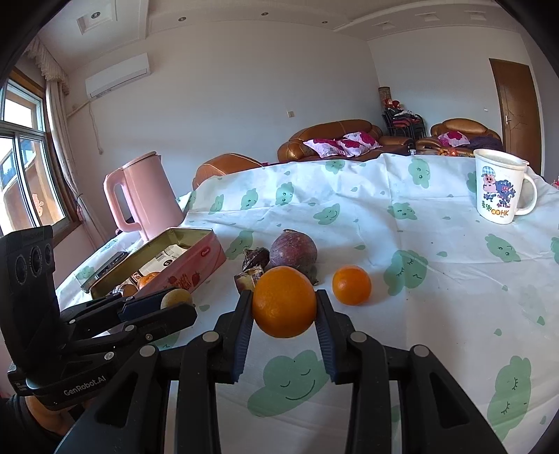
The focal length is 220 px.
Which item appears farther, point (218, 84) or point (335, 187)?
point (218, 84)

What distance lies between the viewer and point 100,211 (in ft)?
5.61

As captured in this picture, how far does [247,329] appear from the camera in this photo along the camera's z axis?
0.10 m

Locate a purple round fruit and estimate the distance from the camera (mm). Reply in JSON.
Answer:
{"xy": [292, 251], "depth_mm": 211}

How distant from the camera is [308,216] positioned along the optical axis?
1.199ft

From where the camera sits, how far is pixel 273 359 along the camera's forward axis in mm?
152

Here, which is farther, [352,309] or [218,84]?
[218,84]

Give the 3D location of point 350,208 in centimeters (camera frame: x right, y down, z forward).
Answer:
(11.1, -5.2, 33.6)

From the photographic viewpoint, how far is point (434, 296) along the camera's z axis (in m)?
0.15

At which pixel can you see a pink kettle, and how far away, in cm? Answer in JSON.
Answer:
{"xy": [139, 197], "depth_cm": 44.9}

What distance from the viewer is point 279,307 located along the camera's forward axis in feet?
0.32

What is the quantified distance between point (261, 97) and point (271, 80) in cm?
34.0

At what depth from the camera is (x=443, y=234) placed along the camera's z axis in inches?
8.69

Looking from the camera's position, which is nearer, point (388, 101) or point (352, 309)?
point (352, 309)

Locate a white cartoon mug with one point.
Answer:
(499,186)

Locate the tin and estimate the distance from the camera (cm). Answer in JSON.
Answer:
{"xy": [196, 260], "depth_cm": 26.3}

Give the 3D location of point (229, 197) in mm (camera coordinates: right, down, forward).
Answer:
(-133, -108, 521)

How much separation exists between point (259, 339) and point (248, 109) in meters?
2.86

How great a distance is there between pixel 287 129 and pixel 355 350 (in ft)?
10.22

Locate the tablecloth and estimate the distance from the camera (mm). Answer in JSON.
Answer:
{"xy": [436, 244], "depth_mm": 209}

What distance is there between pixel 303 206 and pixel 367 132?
11.165 ft

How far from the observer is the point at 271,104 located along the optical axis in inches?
98.56
